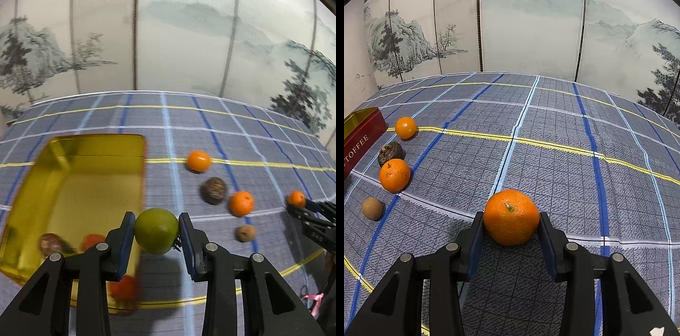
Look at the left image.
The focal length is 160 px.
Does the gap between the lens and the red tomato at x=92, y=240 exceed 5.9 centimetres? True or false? true
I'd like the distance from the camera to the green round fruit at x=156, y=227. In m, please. Around 0.100 metres.
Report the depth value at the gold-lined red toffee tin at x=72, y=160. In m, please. The gold-lined red toffee tin at x=72, y=160 sits about 0.251 metres away.
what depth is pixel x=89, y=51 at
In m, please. Roughly 0.681 metres from the viewpoint.
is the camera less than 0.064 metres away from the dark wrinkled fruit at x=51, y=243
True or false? false
